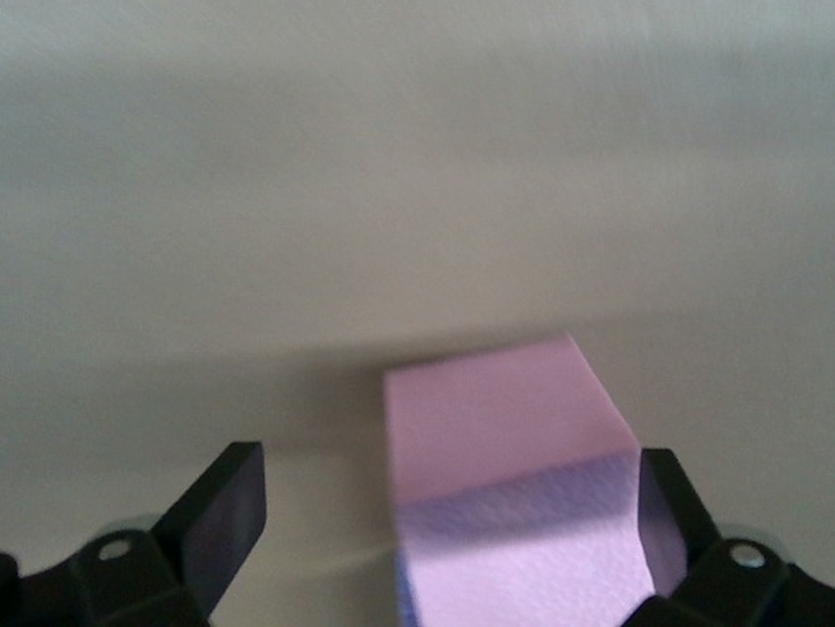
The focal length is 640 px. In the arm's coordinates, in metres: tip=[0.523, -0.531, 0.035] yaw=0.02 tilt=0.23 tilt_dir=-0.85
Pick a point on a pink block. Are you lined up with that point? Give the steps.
Pink block: at (515, 481)
Where the gripper would land: (453, 480)
Error right in the picture ≈ 0.013 m
Error up in the picture ≈ 0.013 m
Picture right, in the arm's axes = (cos(yaw), sin(yaw)) = (cos(0.02), sin(0.02)) = (1.000, 0.020)
Picture up, in the arm's axes = (-sin(yaw), cos(yaw)) = (-0.020, 1.000)
Move = error right × picture right + error up × picture up = 0.013 × (1.000, 0.020) + 0.013 × (-0.020, 1.000) = (0.013, 0.013) m
Goal = tip + move = (0.523, -0.531) + (0.013, 0.013) = (0.536, -0.518) m
Distance to move = √(0.013² + 0.013²) = 0.018 m
Lined up (within 0.02 m)? 0.018 < 0.02, so yes
